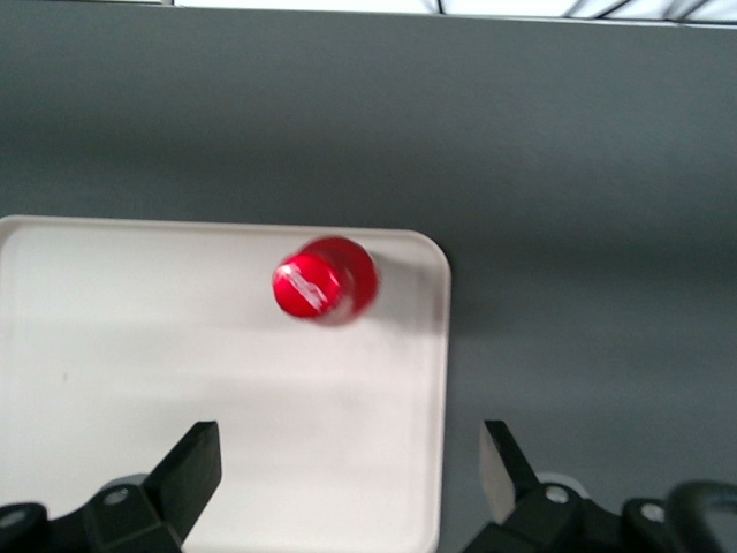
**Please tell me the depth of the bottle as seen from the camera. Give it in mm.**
192 mm

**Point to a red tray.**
I don't see a red tray.

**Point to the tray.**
(138,379)

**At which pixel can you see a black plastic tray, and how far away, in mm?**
The camera can't see the black plastic tray from here.

